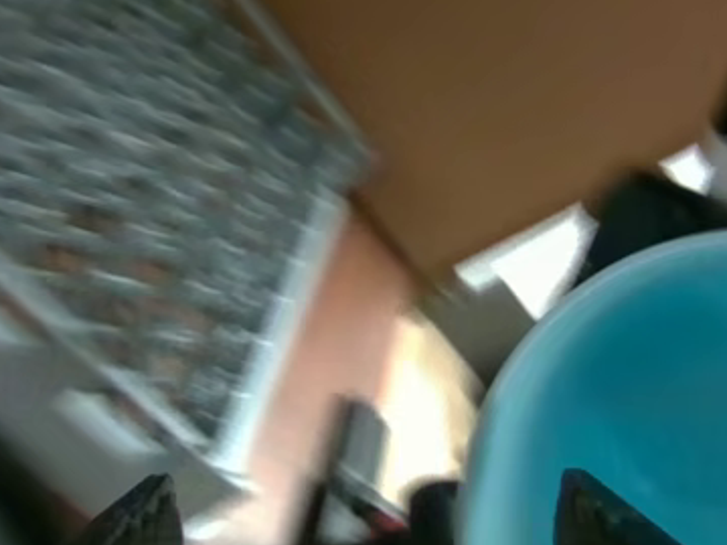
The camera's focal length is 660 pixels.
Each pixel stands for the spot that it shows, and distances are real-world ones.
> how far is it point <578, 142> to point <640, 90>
9.2 cm or so.
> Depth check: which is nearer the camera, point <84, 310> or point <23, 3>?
Pretty sure it's point <84, 310>.
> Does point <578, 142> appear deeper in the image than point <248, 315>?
Yes.
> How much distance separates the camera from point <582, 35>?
It's roughly 72.9 cm from the lens.
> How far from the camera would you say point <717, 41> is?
Looks like 71.0 cm.
